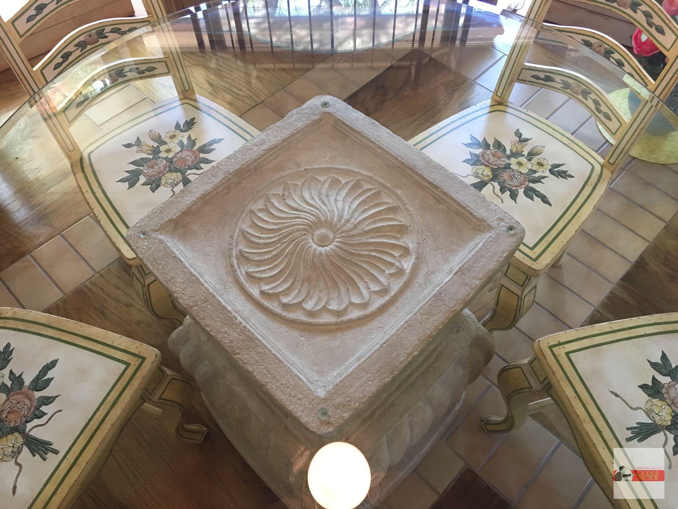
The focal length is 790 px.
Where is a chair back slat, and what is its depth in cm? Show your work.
Location: (86, 43)
Edges: (35, 69), (150, 16)
Size in pixels = √((150 − 35)² + (69 − 16)²) = 127 px
Real size ≈ 29.2 cm
Depth = focal length × real size ÷ size in pixels = 790 × 29.2 ÷ 127 = 181.6 cm
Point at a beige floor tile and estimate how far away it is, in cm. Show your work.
Location: (518, 458)
Edges: (495, 487), (542, 427)
Size in pixels = √((542 − 495)² + (487 − 427)²) = 76 px
Real size ≈ 17.4 cm
Depth = focal length × real size ÷ size in pixels = 790 × 17.4 ÷ 76 = 180.9 cm
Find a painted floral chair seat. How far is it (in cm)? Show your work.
Location: (153, 173)
Edges: (114, 244), (198, 95)
Size in pixels = √((198 − 114)² + (244 − 95)²) = 171 px
Real size ≈ 37.8 cm
Depth = focal length × real size ÷ size in pixels = 790 × 37.8 ÷ 171 = 174.6 cm
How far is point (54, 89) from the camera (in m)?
1.735
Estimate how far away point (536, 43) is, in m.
1.793
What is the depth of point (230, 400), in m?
1.701
